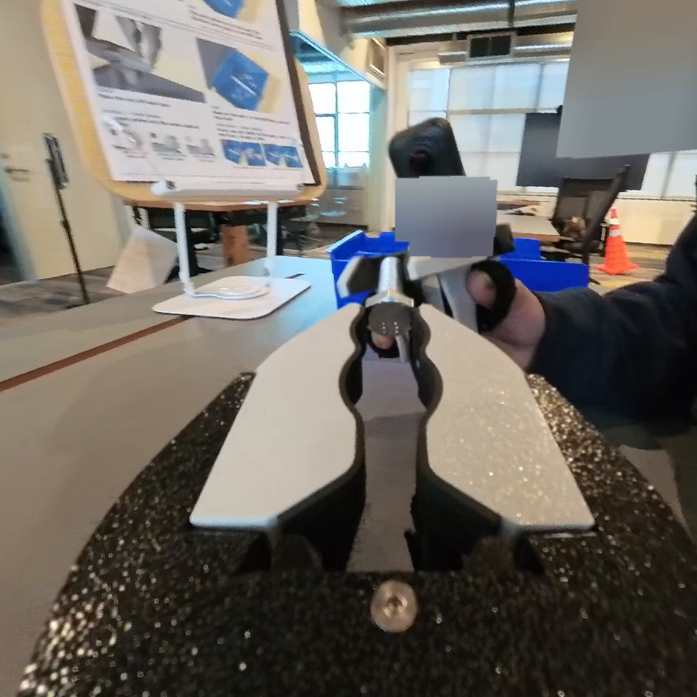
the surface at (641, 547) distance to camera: 5.6cm
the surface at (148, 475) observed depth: 7.5cm
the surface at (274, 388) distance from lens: 9.3cm
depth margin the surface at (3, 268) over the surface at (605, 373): 341.8cm
